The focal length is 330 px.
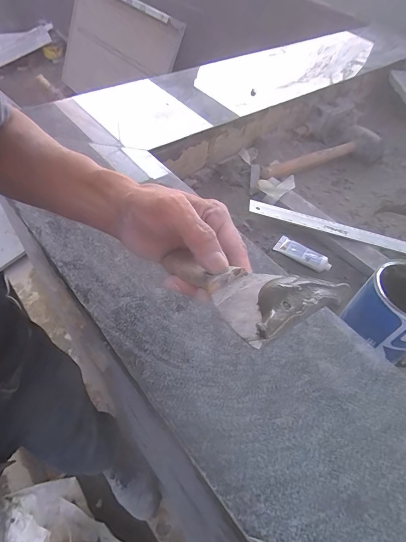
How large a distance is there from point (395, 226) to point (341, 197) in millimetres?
125

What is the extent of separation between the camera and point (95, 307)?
1.175 feet

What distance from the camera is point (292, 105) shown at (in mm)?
746

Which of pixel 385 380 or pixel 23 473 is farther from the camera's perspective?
pixel 23 473

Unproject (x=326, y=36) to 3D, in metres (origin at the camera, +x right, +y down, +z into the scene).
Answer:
(0.363, -0.691, 0.958)

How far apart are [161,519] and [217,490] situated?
38.71 inches

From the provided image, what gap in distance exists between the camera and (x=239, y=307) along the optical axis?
21.0cm

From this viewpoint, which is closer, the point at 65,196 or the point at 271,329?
the point at 271,329

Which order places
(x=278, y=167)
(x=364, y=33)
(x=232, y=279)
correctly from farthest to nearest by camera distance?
(x=364, y=33) > (x=278, y=167) > (x=232, y=279)

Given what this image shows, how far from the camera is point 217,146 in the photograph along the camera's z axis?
72.6 centimetres

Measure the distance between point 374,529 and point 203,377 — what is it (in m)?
0.179

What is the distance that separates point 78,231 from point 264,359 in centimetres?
28.3

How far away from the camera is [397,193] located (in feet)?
2.322

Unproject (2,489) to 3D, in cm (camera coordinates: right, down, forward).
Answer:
(-67.0, 73.1, 108.7)

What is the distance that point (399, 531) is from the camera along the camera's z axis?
0.257 meters

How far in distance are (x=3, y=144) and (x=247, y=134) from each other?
0.624m

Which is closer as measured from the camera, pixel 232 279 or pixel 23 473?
pixel 232 279

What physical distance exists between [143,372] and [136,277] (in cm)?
11.5

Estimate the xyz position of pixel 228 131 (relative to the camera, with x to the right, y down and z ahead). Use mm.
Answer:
(54, -300, 699)

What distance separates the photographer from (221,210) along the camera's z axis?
0.285m

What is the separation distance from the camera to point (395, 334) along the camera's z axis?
40.6 cm

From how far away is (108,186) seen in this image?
0.301 meters

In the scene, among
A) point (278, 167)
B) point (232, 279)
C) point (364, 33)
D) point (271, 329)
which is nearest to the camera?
point (271, 329)
